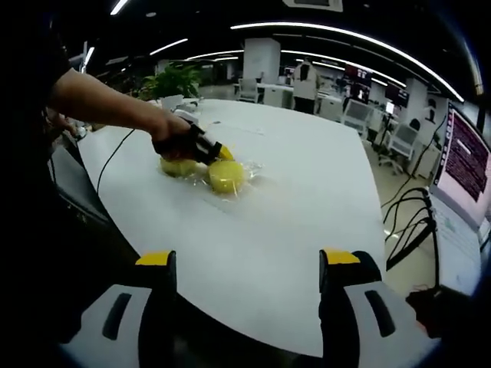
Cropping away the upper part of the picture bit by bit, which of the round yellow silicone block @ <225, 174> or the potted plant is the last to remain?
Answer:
The round yellow silicone block
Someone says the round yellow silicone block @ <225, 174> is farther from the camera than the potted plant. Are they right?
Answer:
No
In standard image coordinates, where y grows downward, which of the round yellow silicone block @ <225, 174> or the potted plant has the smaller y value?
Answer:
The potted plant
